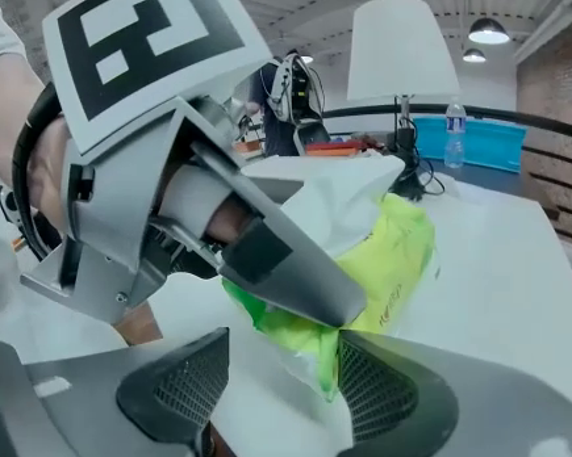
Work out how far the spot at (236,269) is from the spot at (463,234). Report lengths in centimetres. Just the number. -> 34.0
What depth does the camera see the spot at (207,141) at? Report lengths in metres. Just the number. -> 0.067
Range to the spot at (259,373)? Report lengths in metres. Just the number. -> 0.150
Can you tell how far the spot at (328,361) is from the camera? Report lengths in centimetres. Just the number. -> 8.8
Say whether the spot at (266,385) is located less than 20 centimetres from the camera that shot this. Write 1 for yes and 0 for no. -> 1
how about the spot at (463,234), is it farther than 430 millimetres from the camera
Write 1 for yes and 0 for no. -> 0
